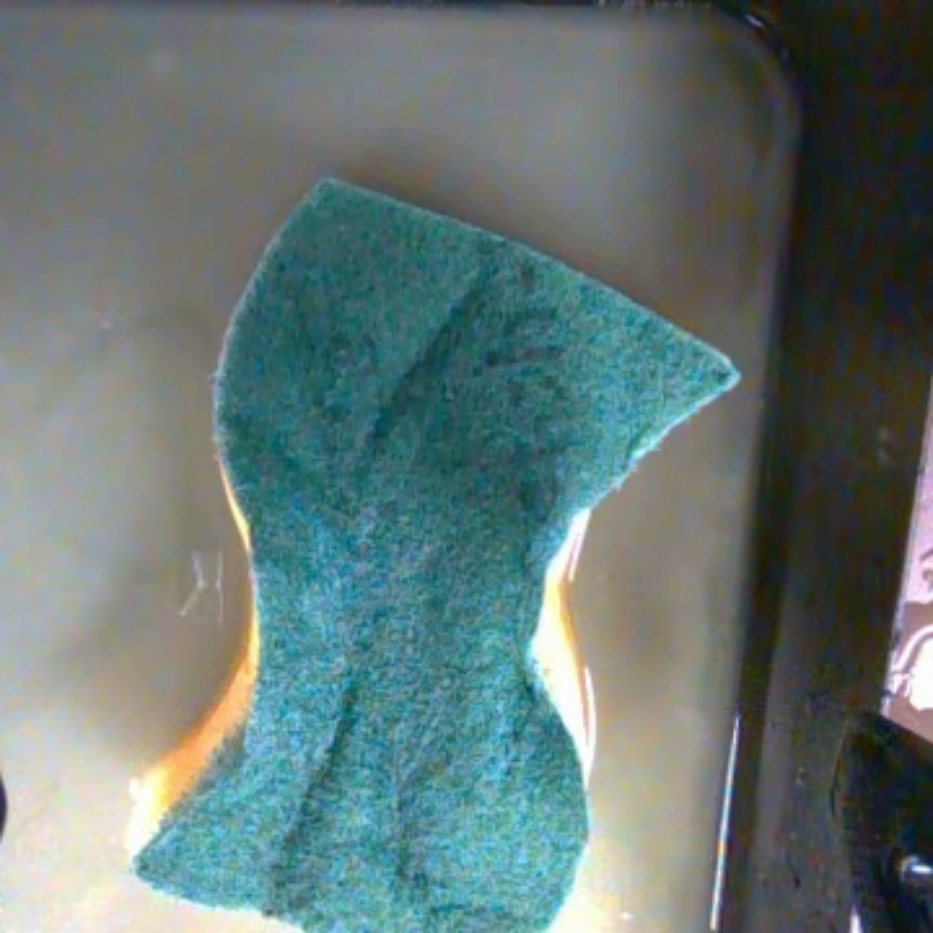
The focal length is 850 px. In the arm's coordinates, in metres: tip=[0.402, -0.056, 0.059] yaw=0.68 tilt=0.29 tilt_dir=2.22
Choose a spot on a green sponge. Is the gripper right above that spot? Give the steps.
Green sponge: pixel (426, 529)
Going straight down, the gripper lands at: (413, 650)
Offset right in the picture ≈ 0.002 m
Offset up in the picture ≈ 0.019 m
Picture right, in the arm's axes = (cos(yaw), sin(yaw)) = (cos(0.68), sin(0.68)) = (0.778, 0.629)
Picture up, in the arm's axes = (-sin(yaw), cos(yaw)) = (-0.629, 0.778)
Move = offset right × picture right + offset up × picture up = 0.002 × (0.778, 0.629) + 0.019 × (-0.629, 0.778) = (-0.010, 0.016) m
Goal = tip + move = (0.402, -0.056) + (-0.010, 0.016) = (0.392, -0.040) m
Length of the move = √((-0.010)² + 0.016²) = 0.019 m
Lined up (within 0.02 m)? 0.019 < 0.02, so yes
